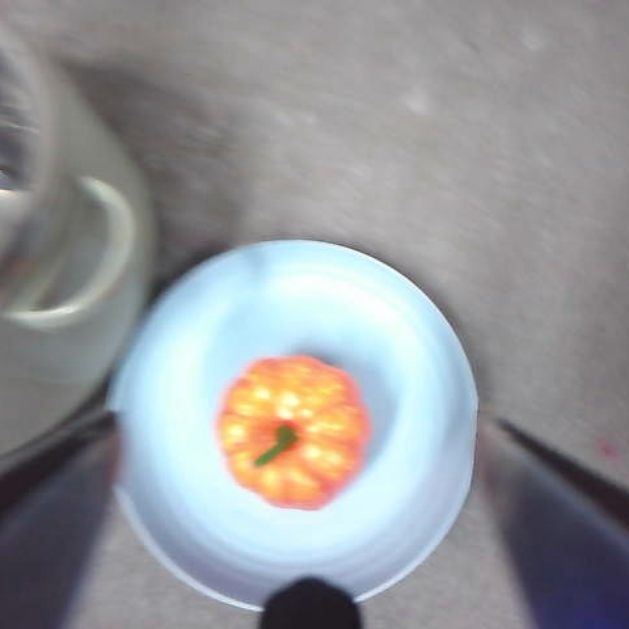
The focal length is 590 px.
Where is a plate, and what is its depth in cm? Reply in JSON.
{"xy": [396, 341], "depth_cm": 34.4}
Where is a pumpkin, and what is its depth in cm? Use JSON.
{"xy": [291, 430], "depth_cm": 28.1}
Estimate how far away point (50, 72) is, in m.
0.28
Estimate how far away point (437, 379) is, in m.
0.33
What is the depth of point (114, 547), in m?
0.33
